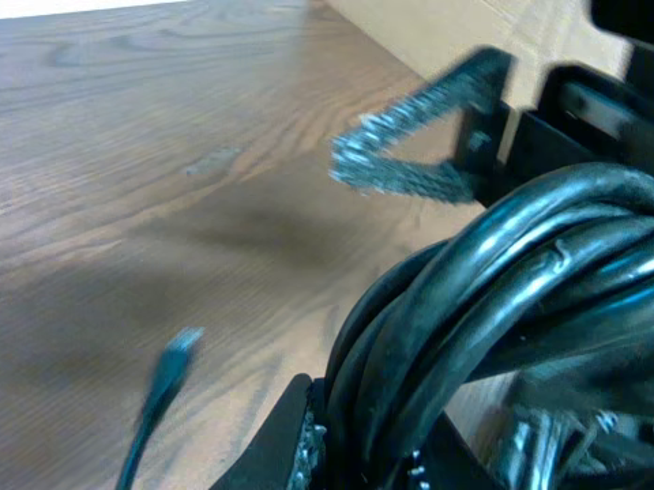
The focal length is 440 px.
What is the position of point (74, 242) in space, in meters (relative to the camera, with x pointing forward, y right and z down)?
(0.420, -0.228, -0.002)

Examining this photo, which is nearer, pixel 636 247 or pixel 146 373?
pixel 636 247

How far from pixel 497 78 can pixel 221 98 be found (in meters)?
0.513

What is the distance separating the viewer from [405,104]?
0.160 metres

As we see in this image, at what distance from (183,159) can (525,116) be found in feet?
1.399

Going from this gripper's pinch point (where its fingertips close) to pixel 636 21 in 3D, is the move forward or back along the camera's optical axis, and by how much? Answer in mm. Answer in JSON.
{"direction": "forward", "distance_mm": 27}

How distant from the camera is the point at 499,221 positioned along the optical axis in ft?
0.225

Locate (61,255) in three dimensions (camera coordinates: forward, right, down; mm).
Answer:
(409, -232, 9)

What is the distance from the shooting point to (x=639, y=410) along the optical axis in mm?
103

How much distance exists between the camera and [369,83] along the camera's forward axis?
2.540 ft

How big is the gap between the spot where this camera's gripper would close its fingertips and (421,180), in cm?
11.2

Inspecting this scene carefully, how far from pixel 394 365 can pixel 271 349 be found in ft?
1.182

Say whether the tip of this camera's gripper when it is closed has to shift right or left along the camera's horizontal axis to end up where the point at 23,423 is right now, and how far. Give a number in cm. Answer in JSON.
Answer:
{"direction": "left", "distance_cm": 21.8}

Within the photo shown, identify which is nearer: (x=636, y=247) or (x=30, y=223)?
(x=636, y=247)

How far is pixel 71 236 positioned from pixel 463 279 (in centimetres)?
43.5

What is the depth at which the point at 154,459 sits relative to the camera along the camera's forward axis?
13.19 inches

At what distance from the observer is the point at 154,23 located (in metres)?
0.666

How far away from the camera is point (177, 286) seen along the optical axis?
1.394 ft

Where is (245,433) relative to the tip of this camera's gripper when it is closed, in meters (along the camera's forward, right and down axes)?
(0.270, -0.072, 0.120)

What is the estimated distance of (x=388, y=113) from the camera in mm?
159

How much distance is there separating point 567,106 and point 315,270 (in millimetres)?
350

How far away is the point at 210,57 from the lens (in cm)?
66.3

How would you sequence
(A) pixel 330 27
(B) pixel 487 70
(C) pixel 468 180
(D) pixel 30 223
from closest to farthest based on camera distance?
(B) pixel 487 70, (C) pixel 468 180, (D) pixel 30 223, (A) pixel 330 27

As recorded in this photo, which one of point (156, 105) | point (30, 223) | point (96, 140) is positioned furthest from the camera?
point (156, 105)

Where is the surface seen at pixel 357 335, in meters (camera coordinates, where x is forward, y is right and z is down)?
(0.088, 0.006, 0.018)

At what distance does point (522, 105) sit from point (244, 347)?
654 mm
